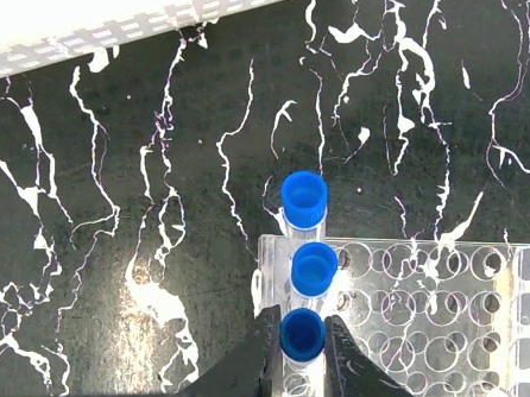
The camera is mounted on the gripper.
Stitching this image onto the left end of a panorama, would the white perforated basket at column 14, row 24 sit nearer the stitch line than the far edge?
No.
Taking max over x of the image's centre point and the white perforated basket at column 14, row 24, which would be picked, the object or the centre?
The centre.
